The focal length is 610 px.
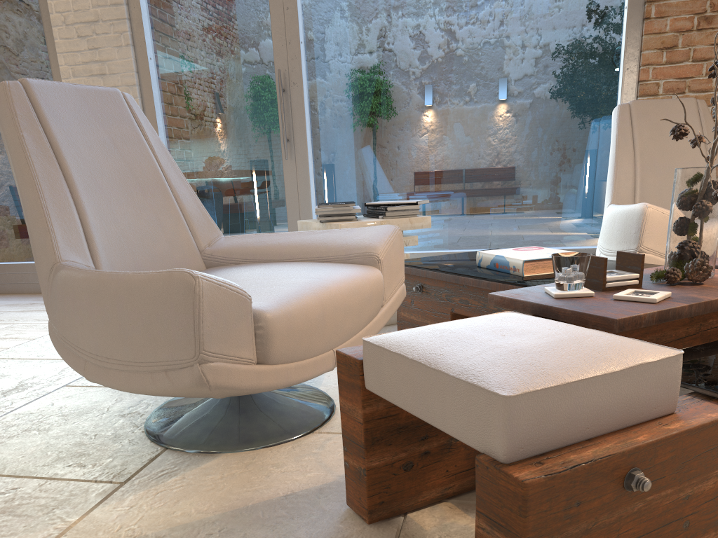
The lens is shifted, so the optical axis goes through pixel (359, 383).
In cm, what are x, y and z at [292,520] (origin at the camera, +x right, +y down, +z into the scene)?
(-14, 29, 129)

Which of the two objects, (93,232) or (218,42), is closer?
(93,232)

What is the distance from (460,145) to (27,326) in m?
2.72

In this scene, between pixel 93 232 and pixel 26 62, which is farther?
pixel 26 62

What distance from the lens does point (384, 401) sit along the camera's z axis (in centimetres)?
119

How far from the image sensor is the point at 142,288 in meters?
1.25

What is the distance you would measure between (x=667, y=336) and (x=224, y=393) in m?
1.09

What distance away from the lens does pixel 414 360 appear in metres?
0.96

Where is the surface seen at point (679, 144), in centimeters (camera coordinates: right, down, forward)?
(158, -118, 302)

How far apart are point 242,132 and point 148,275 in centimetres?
305

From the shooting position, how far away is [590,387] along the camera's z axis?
85cm

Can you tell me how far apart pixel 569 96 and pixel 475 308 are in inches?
80.5

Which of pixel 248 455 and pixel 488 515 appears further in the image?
pixel 248 455

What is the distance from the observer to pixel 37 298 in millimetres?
4348

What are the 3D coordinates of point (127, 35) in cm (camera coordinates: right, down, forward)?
(-144, -217, 381)

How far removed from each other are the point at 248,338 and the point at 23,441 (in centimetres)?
90

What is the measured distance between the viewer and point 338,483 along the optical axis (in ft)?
4.72

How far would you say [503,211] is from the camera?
3754mm

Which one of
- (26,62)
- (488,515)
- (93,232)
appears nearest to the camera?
(488,515)

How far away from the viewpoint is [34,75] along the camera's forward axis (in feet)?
13.5

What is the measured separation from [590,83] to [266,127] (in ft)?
6.41

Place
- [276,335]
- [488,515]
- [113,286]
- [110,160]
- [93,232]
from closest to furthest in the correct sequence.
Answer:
[488,515] → [113,286] → [276,335] → [93,232] → [110,160]

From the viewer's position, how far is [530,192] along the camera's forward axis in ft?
12.1
